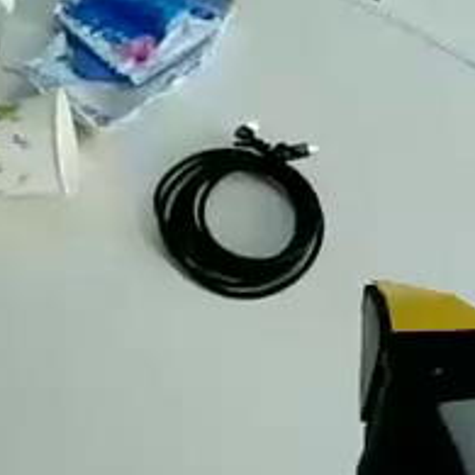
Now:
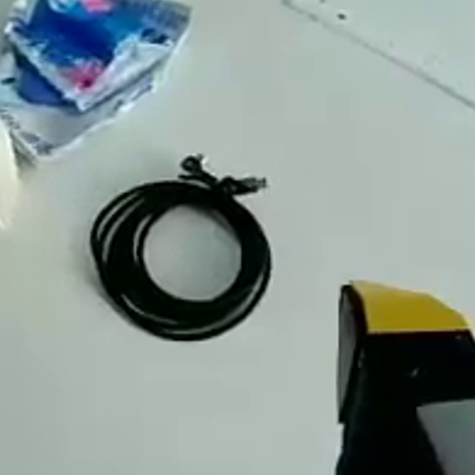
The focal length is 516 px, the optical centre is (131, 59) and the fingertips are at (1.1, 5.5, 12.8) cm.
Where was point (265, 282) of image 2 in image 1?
[319, 242]
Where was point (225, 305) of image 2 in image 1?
[282, 264]
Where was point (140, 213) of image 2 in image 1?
[199, 178]
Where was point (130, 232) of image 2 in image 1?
[190, 196]
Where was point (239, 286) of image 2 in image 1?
[295, 246]
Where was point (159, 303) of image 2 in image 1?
[221, 261]
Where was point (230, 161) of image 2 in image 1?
[279, 130]
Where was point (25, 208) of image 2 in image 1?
[87, 175]
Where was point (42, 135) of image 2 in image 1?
[100, 107]
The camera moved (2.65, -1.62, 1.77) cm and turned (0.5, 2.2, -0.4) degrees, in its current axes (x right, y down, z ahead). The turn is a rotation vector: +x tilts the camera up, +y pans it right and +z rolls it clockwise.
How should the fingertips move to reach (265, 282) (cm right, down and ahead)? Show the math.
In image 1: (319, 242)
Lens distortion: too large to triangulate
Estimated depth ≈ 28.3 cm
Right of the camera ≈ 8.1 cm
Down from the camera ≈ 13.5 cm
From the fingertips = (right, down, depth) - fingertips = (8.1, 13.5, 28.3) - (1.1, 5.5, 12.8) = (7.0, 8.0, 15.5) cm
Between the fingers? no
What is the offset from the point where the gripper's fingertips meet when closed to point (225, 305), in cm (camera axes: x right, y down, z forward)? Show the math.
In image 1: (282, 264)
Lens distortion: too large to triangulate
Estimated depth ≈ 26.9 cm
Right of the camera ≈ 5.4 cm
Down from the camera ≈ 14.2 cm
From the fingertips = (right, down, depth) - fingertips = (5.4, 14.2, 26.9) - (1.1, 5.5, 12.8) = (4.3, 8.7, 14.1) cm
Between the fingers? no
